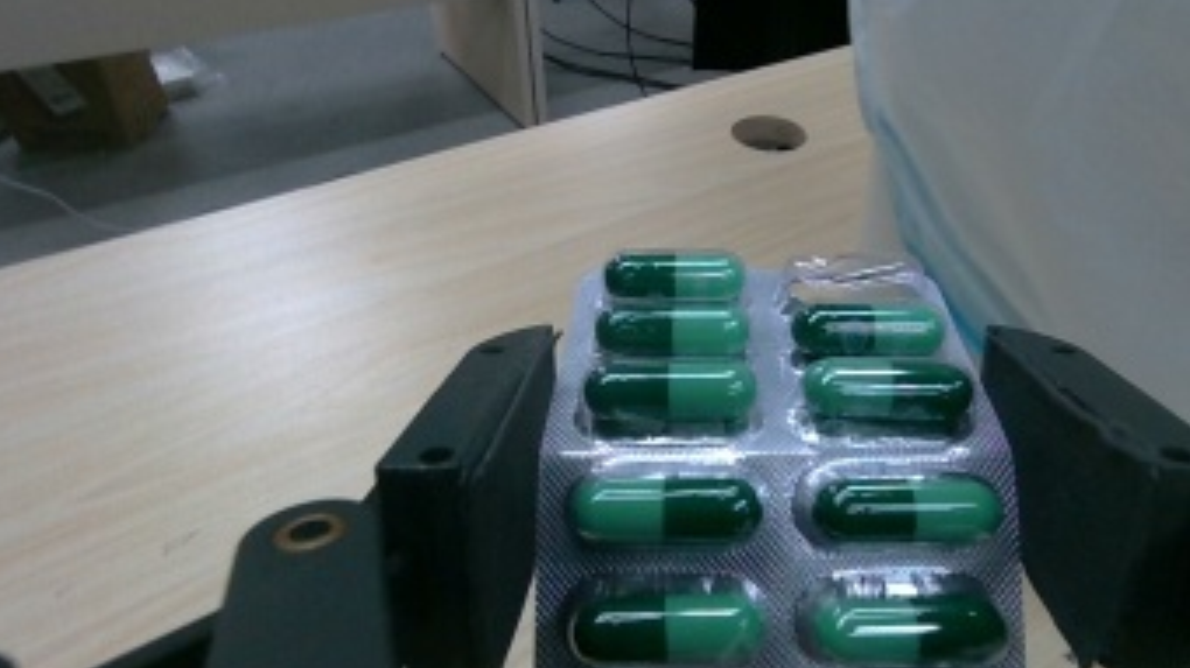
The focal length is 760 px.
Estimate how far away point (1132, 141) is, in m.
0.153
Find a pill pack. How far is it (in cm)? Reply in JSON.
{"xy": [782, 564], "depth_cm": 8.3}
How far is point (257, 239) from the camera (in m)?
0.374
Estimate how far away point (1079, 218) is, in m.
0.171
